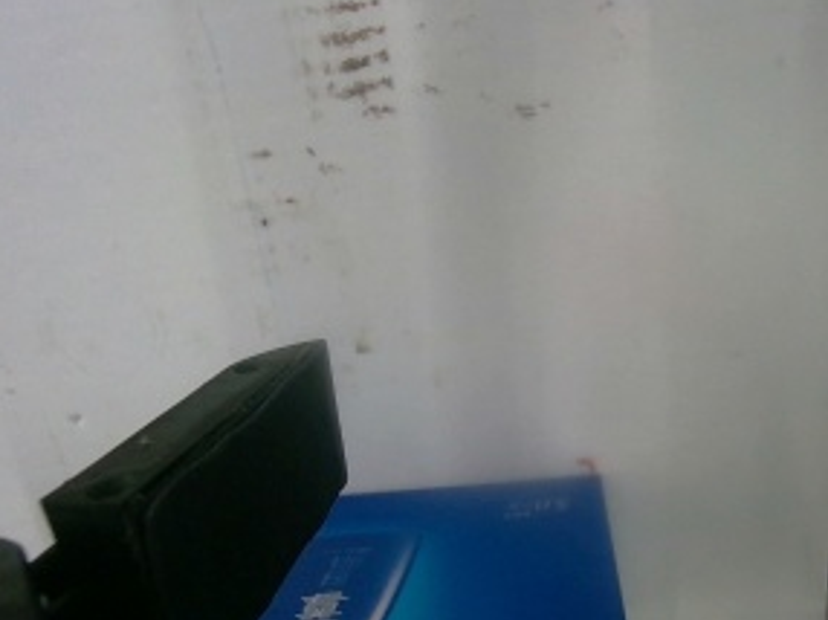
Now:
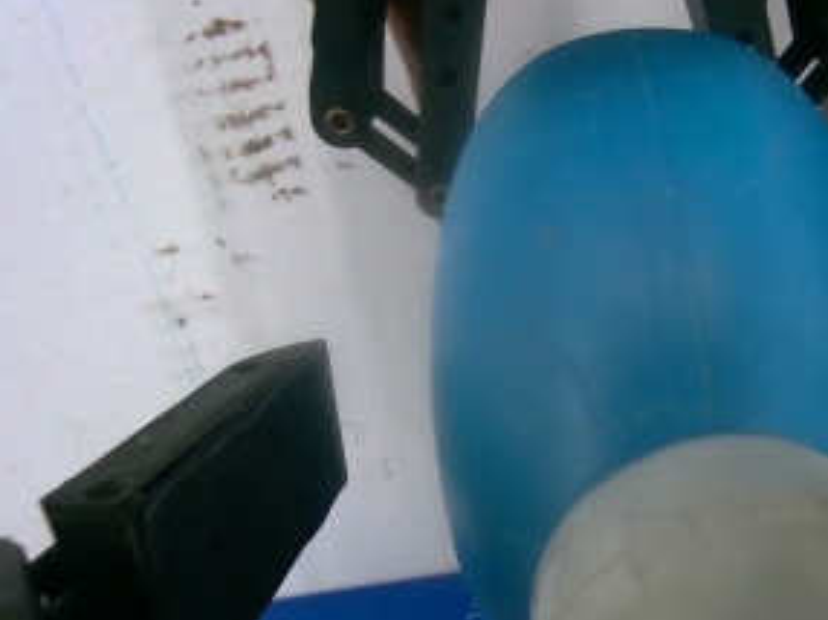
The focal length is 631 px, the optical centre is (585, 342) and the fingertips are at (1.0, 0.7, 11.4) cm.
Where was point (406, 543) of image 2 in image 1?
[449, 451]
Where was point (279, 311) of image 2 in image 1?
[356, 220]
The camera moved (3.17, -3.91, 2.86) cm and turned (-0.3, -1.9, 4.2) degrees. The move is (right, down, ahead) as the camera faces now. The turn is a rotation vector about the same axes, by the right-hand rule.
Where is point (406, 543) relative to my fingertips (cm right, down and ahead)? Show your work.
In image 1: (449, 451)
Lens distortion: small
Without the rotation = (449, 451) rotated by (0.3, 1.9, -4.2) degrees = (479, 456)
Shift in y = 456 - 543 = -87 px
Pixels from centre = 456 - 342 = 114 px
Depth = (focal length × move down - pixels from centre × move ahead) / shift = (631 × (-3.91) - 114 × 2.86) / (-87) = (-2467.21 - 326.04) / (-87) = -2793.25 / (-87) = 32.1 cm
Right of the camera = (x - centre x) × depth / focal length = (406 - 585) × 32.1 / 631 = -9.1 cm
Down from the camera = (y - centre y) × depth / focal length = (543 - 342) × 32.1 / 631 = 10.2 cm
From the fingertips = (right, down, depth) - fingertips = (-9.1, 10.2, 32.1) - (1.0, 0.7, 11.4) = (-10.1, 9.5, 20.7) cm
Would closing now pinch that exact spot? no
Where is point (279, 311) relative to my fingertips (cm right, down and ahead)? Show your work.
In image 1: (356, 220)
Lens distortion: small
Without the rotation = (356, 220) rotated by (0.3, 1.9, -4.2) degrees = (371, 234)
Shift in x = 371 - 279 = 92 px
Pixels from centre = 371 - 585 = -214 px
Depth = (focal length × move right - pixels from centre × move ahead) / shift = (631 × 3.17 - (-214) × 2.86) / 92 = (2000.27 - (-612.04)) / 92 = 2612.31 / 92 = 28.4 cm
Right of the camera = (x - centre x) × depth / focal length = (279 - 585) × 28.4 / 631 = -13.8 cm
Down from the camera = (y - centre y) × depth / focal length = (311 - 342) × 28.4 / 631 = -1.4 cm
From the fingertips = (right, down, depth) - fingertips = (-13.8, -1.4, 28.4) - (1.0, 0.7, 11.4) = (-14.8, -2.1, 17.0) cm
Would closing now pinch that exact spot? no
